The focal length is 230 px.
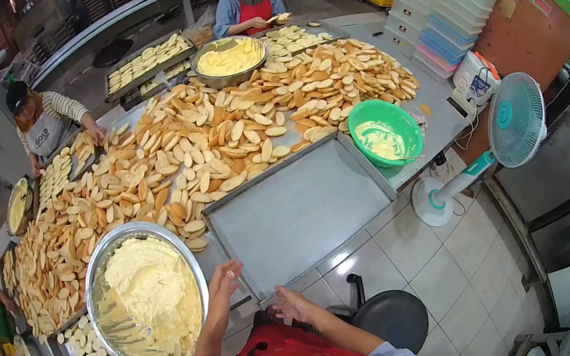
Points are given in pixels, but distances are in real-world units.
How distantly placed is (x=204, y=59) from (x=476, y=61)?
159.7 cm

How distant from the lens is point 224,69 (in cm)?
98.5

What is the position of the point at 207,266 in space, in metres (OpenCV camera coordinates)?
(-0.254, 0.284, 0.682)

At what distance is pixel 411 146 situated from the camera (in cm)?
85.4

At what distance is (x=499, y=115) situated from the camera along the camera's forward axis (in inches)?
24.91

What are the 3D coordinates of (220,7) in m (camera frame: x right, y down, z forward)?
(-0.408, -1.050, 1.107)

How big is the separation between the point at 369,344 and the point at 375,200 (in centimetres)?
56.8

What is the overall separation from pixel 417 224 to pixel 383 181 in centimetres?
81.0

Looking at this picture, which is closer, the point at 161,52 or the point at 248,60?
the point at 248,60

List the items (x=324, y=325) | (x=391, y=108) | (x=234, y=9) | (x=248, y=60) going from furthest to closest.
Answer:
(x=234, y=9) > (x=248, y=60) > (x=391, y=108) > (x=324, y=325)

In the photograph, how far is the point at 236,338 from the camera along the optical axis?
107.5 cm

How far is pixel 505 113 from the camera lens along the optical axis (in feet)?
1.916

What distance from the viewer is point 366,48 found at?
1.014 metres

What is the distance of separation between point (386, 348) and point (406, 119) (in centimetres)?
86.5

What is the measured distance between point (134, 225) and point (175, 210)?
16.6 cm

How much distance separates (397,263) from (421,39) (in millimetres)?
1431

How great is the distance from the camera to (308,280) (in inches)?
48.85

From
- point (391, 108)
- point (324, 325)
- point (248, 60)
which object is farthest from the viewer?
point (248, 60)

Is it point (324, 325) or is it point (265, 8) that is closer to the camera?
point (324, 325)

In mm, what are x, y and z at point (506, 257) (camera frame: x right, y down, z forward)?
(1852, 665, 1186)

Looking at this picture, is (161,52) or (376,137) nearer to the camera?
(376,137)

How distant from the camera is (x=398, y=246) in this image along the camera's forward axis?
1.333 metres

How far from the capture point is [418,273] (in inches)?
48.40
